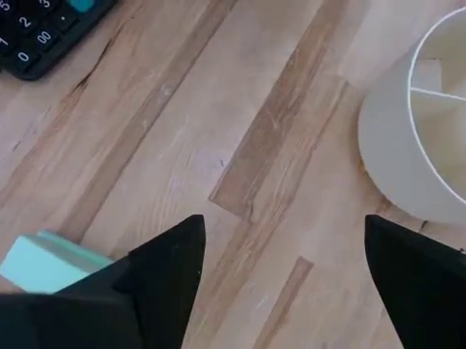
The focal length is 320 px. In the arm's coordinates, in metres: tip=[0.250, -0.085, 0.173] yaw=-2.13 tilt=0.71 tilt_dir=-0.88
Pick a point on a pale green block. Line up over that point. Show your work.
Pale green block: pixel (47, 262)
Going straight down, the gripper lands at: (220, 258)
Gap right in the picture ≈ -0.115 m
Gap up in the picture ≈ -0.006 m
Picture right, in the arm's axes = (cos(yaw), sin(yaw)) = (cos(-2.13), sin(-2.13)) = (-0.531, -0.848)
Picture up, in the arm's axes = (-sin(yaw), cos(yaw)) = (0.848, -0.531)
Move = gap right × picture right + gap up × picture up = -0.115 × (-0.531, -0.848) + (-0.006) × (0.848, -0.531) = (0.056, 0.101) m
Target = tip + move = (0.250, -0.085) + (0.056, 0.101) = (0.306, 0.016) m
Length of the move = √(0.056² + 0.101²) = 0.115 m
Lined up already (within 0.02 m)? 0.115 ≥ 0.02, so no
